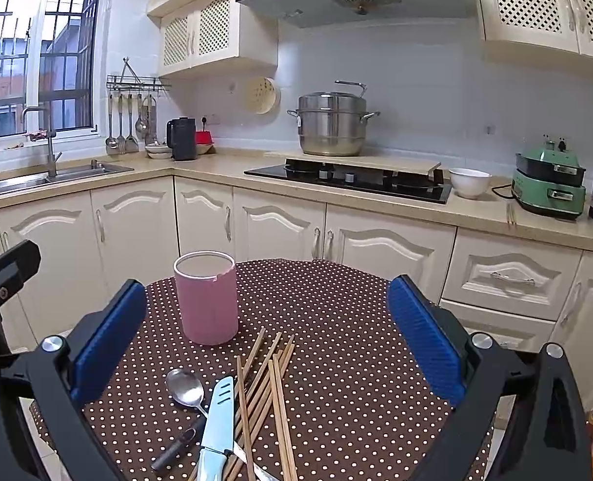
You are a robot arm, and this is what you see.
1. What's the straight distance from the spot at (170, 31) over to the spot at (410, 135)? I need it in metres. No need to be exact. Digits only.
1.6
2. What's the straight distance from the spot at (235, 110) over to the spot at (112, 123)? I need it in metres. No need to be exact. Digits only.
0.8
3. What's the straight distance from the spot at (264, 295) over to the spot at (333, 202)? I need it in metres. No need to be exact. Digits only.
0.5
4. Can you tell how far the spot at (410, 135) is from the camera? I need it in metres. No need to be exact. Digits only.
1.2
